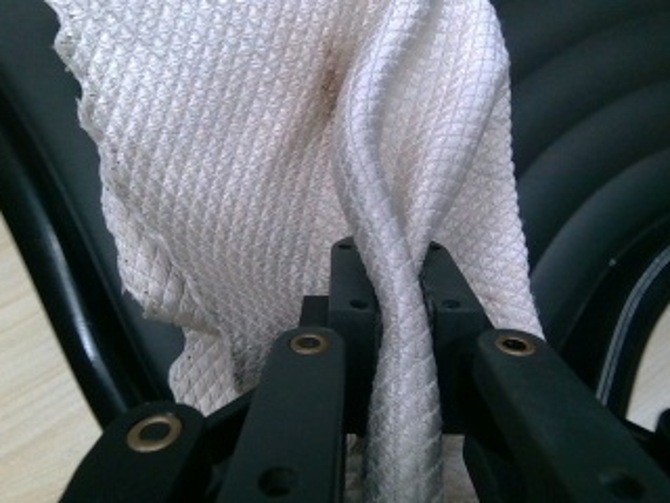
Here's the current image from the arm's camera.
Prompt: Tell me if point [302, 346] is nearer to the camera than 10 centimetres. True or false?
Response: true

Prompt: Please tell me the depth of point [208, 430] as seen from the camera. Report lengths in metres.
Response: Point [208, 430] sits about 0.065 metres away.

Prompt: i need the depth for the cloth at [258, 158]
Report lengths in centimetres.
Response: 13.3 centimetres, roughly.

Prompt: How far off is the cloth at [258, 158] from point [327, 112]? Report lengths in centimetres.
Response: Close to 2.8 centimetres.

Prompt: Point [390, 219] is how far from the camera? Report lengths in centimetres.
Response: The camera is 9.6 centimetres from point [390, 219].

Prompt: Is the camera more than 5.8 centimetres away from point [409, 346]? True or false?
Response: true

